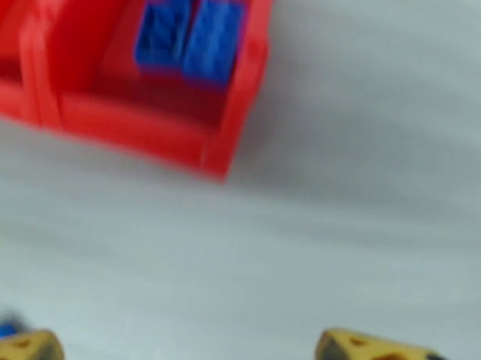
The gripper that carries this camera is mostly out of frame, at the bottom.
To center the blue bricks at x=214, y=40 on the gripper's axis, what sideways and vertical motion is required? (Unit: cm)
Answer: 1.3 to the right; 7.7 up
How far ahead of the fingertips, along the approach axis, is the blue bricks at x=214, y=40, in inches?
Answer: 6.6
